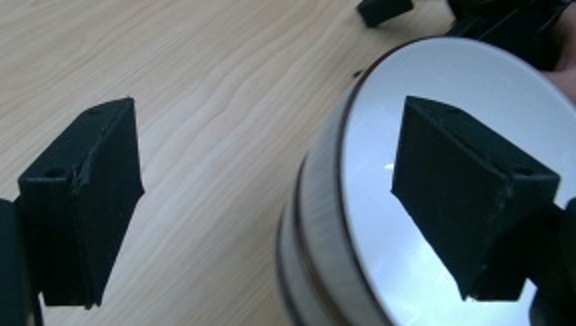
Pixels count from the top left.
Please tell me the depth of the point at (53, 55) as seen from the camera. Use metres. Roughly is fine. 0.30 metres
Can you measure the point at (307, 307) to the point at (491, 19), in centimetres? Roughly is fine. 21 centimetres
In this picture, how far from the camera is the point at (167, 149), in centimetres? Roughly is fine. 27 centimetres
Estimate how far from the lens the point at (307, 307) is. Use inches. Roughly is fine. 6 inches
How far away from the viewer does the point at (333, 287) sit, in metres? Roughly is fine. 0.15 metres
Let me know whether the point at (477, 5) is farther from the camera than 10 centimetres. yes
